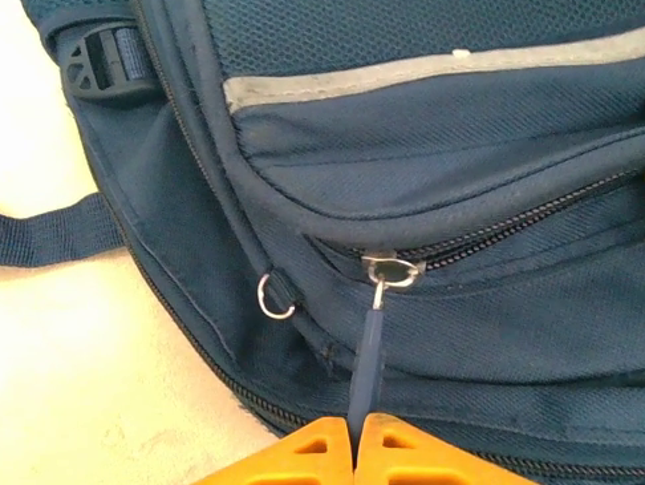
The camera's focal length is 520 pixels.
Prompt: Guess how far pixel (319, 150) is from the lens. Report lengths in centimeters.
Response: 11.0

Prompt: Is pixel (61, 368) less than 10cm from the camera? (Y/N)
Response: N.

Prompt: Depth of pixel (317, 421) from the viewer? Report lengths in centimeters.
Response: 8.9

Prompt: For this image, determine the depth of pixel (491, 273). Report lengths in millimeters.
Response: 111

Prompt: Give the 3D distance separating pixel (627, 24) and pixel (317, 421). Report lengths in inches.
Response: 3.7

